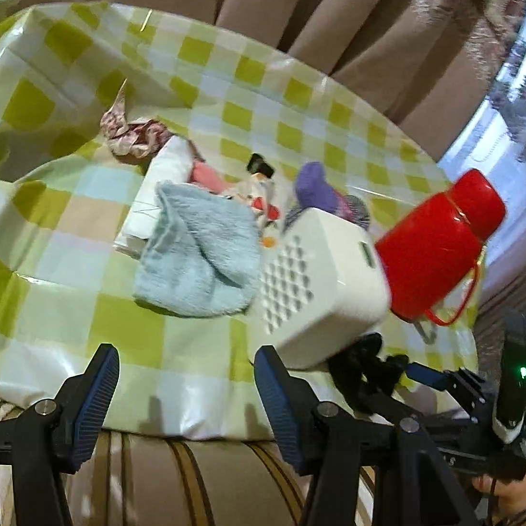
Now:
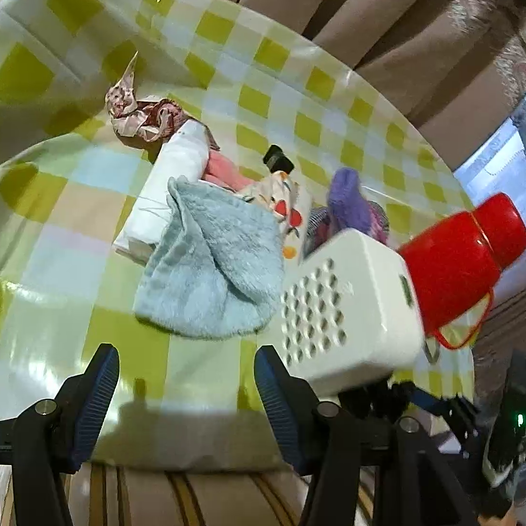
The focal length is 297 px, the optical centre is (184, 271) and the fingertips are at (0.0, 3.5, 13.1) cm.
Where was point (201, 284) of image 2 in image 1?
[189, 269]
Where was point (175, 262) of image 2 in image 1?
[164, 250]
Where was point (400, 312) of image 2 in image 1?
[361, 272]
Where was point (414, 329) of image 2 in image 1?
[377, 286]
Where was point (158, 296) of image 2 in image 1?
[152, 280]
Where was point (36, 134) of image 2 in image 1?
[42, 156]
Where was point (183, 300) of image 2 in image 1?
[174, 283]
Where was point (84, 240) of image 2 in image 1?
[89, 242]
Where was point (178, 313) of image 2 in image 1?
[171, 294]
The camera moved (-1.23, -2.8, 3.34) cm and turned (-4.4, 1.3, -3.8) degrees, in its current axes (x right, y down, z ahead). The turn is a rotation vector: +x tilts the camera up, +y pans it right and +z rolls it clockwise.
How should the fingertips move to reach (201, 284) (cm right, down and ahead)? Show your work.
Match in image 1: (189, 269)
Lens distortion: small
With the camera's turn undone = (189, 269) rotated by (4.4, -1.3, 3.8) degrees = (183, 246)
Disparity in y = 246 − 284 = -38 px
Pixels from centre = 246 − 271 = -25 px
Depth = (focal length × move down − pixels from centre × move ahead) / disparity = (297 × (-2.8) − (-25) × 3.34) / (-38) = (-831.6 − (-83.5)) / (-38) = -748.1 / (-38) = 19.7 cm
Right of the camera = (x − centre x) × depth / focal length = (201 − 184) × 19.7 / 297 = 1.1 cm
Down from the camera = (y − centre y) × depth / focal length = (284 − 271) × 19.7 / 297 = 0.9 cm
From the fingertips = (right, down, depth) − fingertips = (1.1, 0.9, 19.7) − (0.0, 3.5, 13.1) = (1.1, -2.6, 6.6) cm
Between the fingers? no
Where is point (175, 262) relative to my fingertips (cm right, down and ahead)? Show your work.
Match in image 1: (164, 250)
Lens distortion: small
With the camera's turn undone = (164, 250) rotated by (4.4, -1.3, 3.8) degrees = (159, 225)
Disparity in y = 225 − 262 = -37 px
Pixels from centre = 225 − 271 = -46 px
Depth = (focal length × move down − pixels from centre × move ahead) / disparity = (297 × (-2.8) − (-46) × 3.34) / (-37) = (-831.6 − (-153.64)) / (-37) = -677.96 / (-37) = 18.3 cm
Right of the camera = (x − centre x) × depth / focal length = (175 − 184) × 18.3 / 297 = -0.6 cm
Down from the camera = (y − centre y) × depth / focal length = (262 − 271) × 18.3 / 297 = -0.6 cm
From the fingertips = (right, down, depth) − fingertips = (-0.6, -0.6, 18.3) − (0.0, 3.5, 13.1) = (-0.6, -4.1, 5.2) cm
Between the fingers? no
